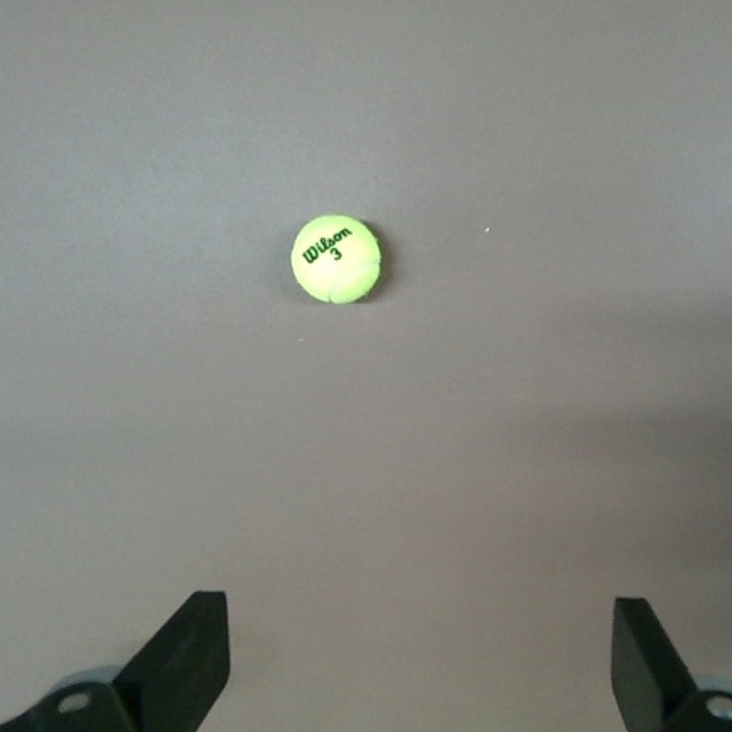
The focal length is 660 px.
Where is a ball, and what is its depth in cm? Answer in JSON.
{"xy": [334, 252], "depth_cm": 49.0}
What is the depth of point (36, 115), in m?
0.53
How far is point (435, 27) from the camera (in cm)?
51.4
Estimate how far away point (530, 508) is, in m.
0.59
